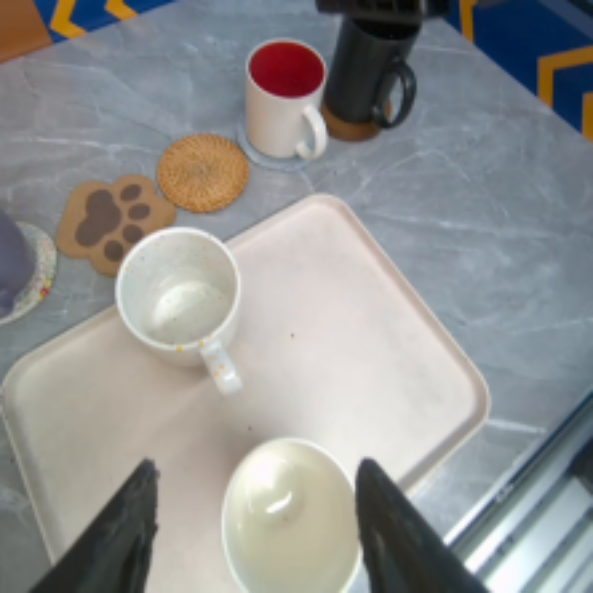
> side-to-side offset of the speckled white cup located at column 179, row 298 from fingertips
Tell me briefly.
Something like 7.5 cm left.
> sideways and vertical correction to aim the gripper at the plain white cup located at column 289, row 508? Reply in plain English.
2.7 cm right and 18.2 cm down in the gripper's own frame.
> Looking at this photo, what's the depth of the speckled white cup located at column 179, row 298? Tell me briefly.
Estimated at 32.9 cm.
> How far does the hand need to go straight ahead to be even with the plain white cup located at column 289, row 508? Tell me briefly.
10.6 cm or so.
